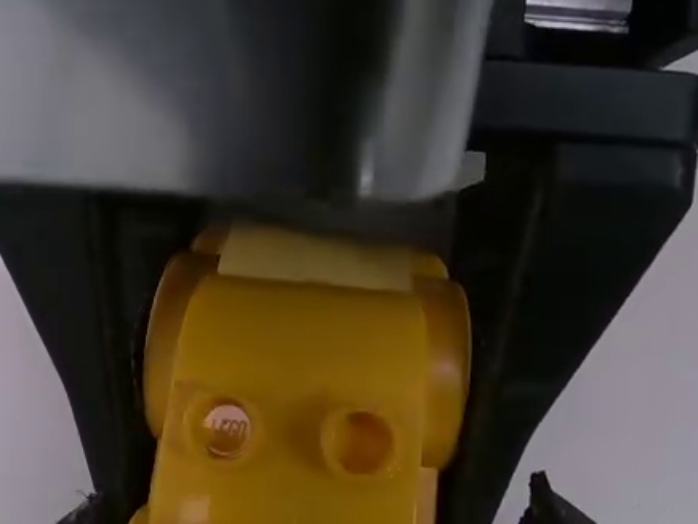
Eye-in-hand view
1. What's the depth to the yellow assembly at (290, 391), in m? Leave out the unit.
0.080
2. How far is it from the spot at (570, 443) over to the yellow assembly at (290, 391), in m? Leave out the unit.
0.081
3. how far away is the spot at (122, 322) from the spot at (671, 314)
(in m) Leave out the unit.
0.121
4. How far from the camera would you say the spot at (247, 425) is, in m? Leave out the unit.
0.078
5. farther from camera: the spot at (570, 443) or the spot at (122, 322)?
spot at (570, 443)
